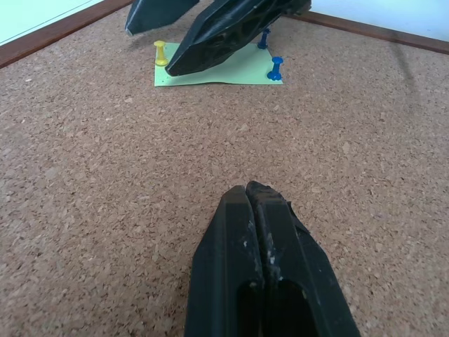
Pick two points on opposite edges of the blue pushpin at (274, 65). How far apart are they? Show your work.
Physical size ≈ 1.3 cm
Opposite edges: (274, 81), (275, 57)
Size in the image = √((275 - 274)² + (81 - 57)²) = 24 px
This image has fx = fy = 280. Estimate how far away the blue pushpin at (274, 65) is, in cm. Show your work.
Depth = focal length · physical size / size in the image = 280 · 1.3 / 24 = 15.2 cm
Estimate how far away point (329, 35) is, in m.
0.21
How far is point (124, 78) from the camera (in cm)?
15.3
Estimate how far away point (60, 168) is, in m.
0.11
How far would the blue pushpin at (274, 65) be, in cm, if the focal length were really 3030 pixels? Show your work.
Depth = focal length · physical size / size in the image = 3030 · 1.3 / 24 = 164.1 cm
